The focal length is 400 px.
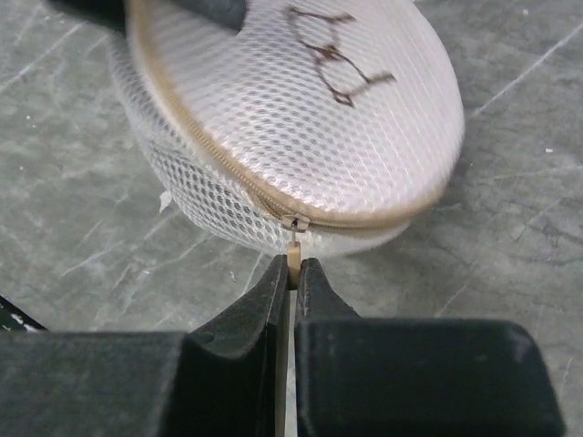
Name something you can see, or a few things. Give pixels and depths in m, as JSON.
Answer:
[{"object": "bag", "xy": [304, 118], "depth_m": 0.147}]

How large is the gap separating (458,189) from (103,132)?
259 mm

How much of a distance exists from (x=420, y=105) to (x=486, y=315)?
12.7 centimetres

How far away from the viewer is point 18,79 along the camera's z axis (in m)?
0.339

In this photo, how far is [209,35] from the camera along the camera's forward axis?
0.482ft

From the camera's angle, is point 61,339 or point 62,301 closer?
point 61,339

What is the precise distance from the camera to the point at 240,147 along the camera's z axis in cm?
13.5

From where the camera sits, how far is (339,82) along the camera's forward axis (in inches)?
6.25

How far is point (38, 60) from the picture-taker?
0.342 meters

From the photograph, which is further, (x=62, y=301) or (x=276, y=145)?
(x=62, y=301)

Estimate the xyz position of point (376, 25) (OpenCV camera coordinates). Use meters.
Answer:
(0.039, -0.089, 0.178)

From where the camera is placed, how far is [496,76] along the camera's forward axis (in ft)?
0.844

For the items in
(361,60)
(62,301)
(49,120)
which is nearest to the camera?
(361,60)

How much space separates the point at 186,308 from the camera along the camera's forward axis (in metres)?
0.253

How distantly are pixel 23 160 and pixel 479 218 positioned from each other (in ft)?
1.093

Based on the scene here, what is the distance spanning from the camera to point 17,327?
271 mm

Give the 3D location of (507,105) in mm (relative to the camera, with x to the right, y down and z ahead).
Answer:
(142, -75, 250)

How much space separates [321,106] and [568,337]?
0.605 ft
